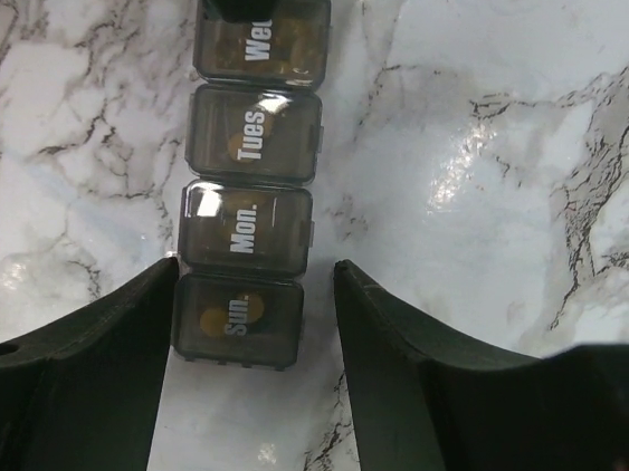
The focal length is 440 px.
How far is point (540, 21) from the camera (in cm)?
14.6
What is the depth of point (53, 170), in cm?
15.6
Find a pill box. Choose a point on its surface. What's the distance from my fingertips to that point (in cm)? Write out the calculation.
Where the fingertips would meet: at (255, 271), depth: about 14.9 cm
Pill box: at (230, 321), depth: about 13.5 cm
Ahead = object depth - fingertip depth = 13.5 - 14.9 = -1.4 cm
Right of the fingertips: about -0.7 cm
Down from the fingertips: about 1.4 cm
Straight-line distance = sqrt(ahead^2 + right^2 + down^2) = sqrt((-1.4)^2 + (-0.7)^2 + 1.4^2) = 2.1 cm
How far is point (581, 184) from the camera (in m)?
0.149
